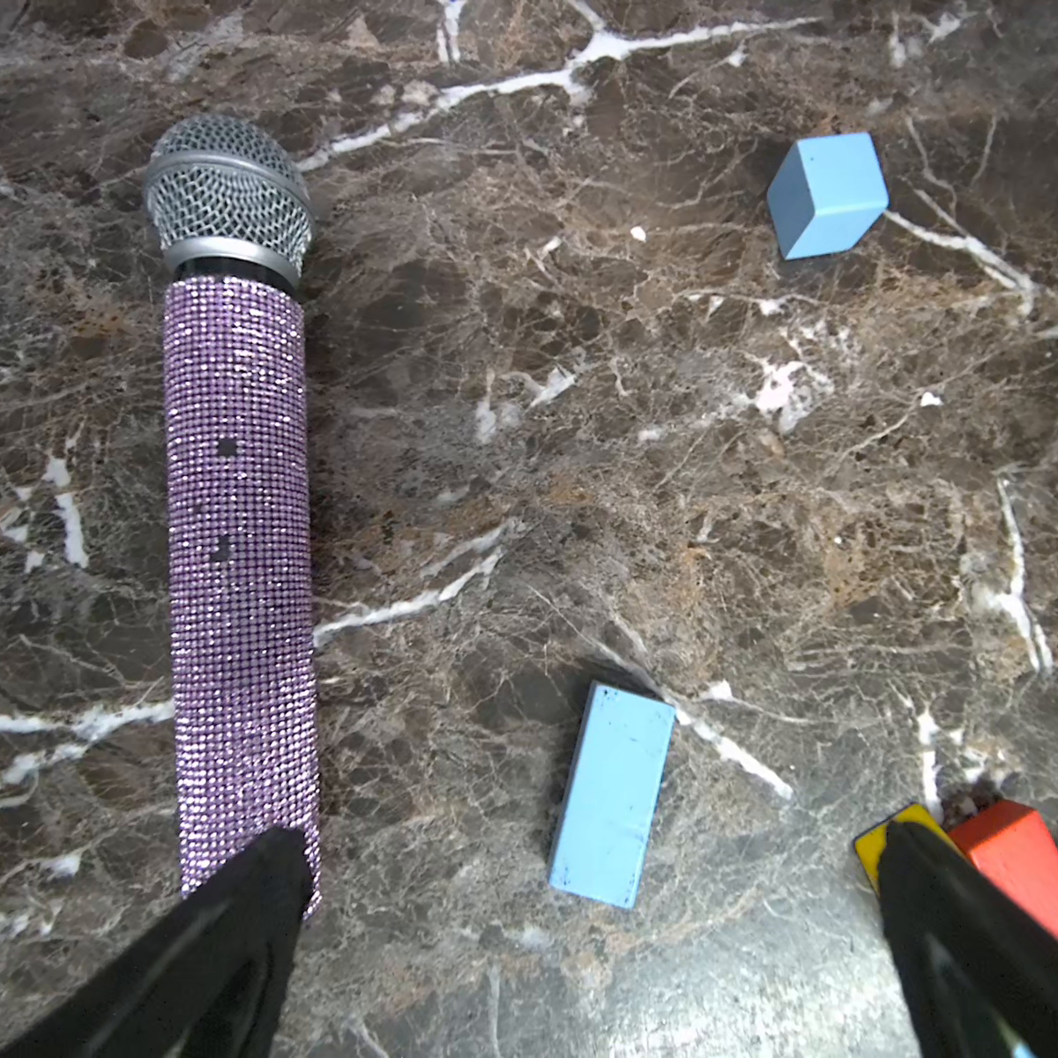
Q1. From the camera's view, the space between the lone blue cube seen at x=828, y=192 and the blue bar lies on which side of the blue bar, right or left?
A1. Right.

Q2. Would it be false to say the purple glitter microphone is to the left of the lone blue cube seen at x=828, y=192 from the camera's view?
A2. No.

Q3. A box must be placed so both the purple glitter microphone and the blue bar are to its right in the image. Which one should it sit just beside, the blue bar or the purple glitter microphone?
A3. The purple glitter microphone.

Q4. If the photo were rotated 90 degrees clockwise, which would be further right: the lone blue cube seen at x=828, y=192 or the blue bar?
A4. The lone blue cube.

